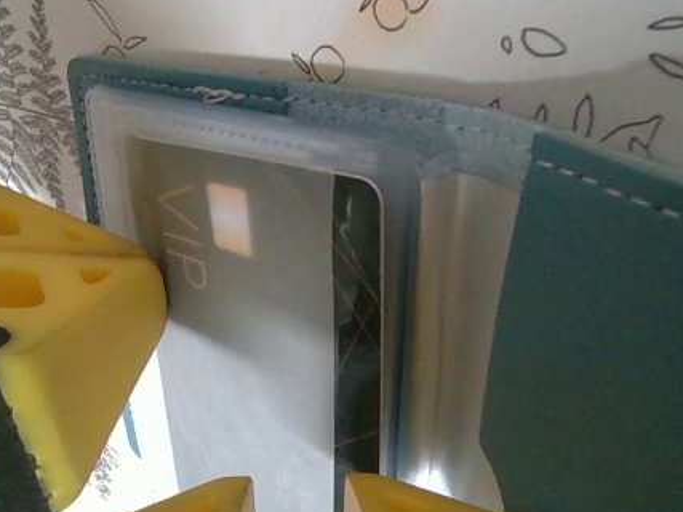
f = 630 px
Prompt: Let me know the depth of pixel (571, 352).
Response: 6.8 centimetres

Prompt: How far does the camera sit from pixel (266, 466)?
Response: 11.4 centimetres

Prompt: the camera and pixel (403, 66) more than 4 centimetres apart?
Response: yes

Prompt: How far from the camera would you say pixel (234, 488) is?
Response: 8.2 centimetres

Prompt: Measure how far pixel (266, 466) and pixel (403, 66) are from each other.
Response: 7.4 centimetres

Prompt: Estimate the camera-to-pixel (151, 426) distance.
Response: 14.3 centimetres

